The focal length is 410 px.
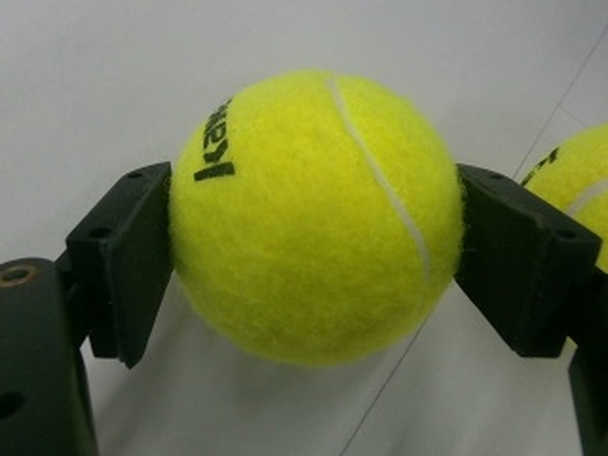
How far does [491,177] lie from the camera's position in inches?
3.95

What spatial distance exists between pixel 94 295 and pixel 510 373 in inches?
4.85

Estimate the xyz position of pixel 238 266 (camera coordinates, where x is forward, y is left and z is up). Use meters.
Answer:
(0.081, 0.013, -0.008)

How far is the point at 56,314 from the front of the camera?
6.2cm

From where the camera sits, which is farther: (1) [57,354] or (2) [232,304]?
(2) [232,304]

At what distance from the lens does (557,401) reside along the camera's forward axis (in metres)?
0.133

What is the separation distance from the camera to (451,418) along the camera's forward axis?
0.124 m

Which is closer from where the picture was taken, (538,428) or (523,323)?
(523,323)

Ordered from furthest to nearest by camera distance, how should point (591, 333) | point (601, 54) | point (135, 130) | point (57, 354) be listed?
point (601, 54)
point (135, 130)
point (591, 333)
point (57, 354)

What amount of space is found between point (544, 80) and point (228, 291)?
0.163 metres

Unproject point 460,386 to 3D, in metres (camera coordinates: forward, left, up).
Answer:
(0.127, -0.047, -0.048)

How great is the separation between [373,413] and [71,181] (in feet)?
0.367

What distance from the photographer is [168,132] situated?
0.429 feet

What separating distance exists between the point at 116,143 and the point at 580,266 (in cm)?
12.4

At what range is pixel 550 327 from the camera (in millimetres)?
83

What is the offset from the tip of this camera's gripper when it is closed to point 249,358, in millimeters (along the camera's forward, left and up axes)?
(9, 15, -42)

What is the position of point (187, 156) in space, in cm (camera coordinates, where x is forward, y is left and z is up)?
(9.2, 2.7, 1.6)

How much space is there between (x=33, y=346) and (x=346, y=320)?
0.053m

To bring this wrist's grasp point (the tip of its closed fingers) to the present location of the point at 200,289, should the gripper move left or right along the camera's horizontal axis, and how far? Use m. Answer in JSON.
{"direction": "left", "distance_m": 0.022}

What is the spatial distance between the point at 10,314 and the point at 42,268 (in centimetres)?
1.2

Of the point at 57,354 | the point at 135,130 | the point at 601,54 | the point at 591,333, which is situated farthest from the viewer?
the point at 601,54

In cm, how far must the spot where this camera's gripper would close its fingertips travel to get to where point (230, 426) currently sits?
6.1

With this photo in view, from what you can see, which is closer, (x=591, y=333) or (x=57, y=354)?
(x=57, y=354)

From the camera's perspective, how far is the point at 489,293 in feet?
0.307

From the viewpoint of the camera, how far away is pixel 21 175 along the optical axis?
0.383ft

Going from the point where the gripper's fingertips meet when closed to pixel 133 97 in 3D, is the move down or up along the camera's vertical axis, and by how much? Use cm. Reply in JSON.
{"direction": "up", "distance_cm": 3.8}

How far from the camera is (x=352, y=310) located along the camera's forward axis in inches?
3.18
